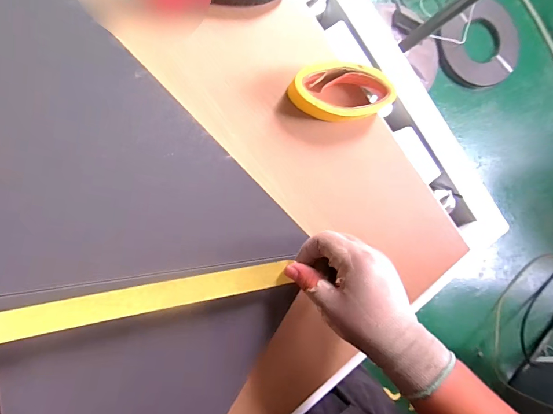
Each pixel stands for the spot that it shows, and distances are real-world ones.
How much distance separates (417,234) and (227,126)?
0.280 metres

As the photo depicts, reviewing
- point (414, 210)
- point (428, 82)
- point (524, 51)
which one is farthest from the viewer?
point (524, 51)

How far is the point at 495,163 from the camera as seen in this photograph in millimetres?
1641

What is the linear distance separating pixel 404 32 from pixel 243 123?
4.312 ft

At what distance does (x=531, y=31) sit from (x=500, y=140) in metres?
0.499

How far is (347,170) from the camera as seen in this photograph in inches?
16.83

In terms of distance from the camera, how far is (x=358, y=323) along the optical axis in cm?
30.4

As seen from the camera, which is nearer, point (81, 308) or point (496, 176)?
point (81, 308)

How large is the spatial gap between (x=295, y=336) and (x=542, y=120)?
1.777 m

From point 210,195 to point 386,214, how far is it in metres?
0.228

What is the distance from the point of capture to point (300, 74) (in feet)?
1.251

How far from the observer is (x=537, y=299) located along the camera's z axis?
1.689m

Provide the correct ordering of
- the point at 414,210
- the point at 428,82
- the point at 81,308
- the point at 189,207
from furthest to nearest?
1. the point at 428,82
2. the point at 414,210
3. the point at 189,207
4. the point at 81,308

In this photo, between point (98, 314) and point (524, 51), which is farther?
point (524, 51)

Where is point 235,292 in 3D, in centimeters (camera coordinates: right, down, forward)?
(-4.3, 8.9, 34.8)

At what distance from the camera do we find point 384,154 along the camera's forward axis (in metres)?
0.433

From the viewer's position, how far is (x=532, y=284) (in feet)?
5.532

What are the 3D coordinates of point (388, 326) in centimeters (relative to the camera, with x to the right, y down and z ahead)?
(9.5, 10.3, 30.1)

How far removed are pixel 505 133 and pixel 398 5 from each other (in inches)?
29.09

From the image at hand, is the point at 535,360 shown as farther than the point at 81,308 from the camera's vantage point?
Yes

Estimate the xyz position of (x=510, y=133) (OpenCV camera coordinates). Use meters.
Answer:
(1.031, -0.329, 1.608)

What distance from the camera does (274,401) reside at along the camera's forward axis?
39.0cm

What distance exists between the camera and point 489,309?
5.244 ft
